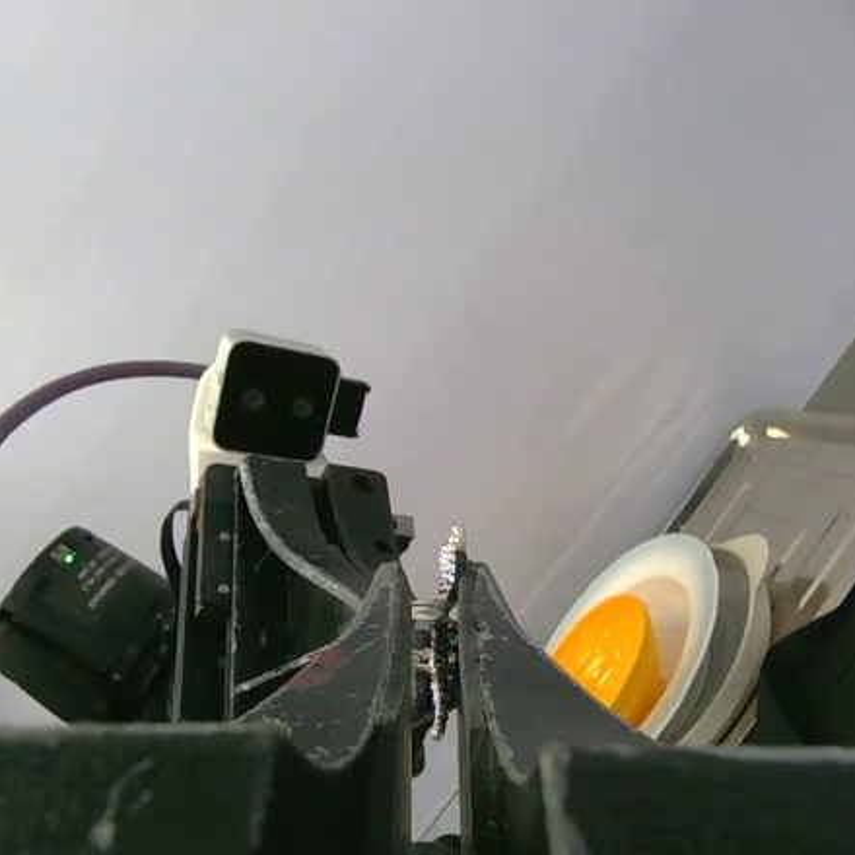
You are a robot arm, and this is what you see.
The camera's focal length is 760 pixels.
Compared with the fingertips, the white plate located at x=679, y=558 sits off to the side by 15.7cm to the right.
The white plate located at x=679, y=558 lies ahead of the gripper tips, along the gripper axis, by 22.0cm.
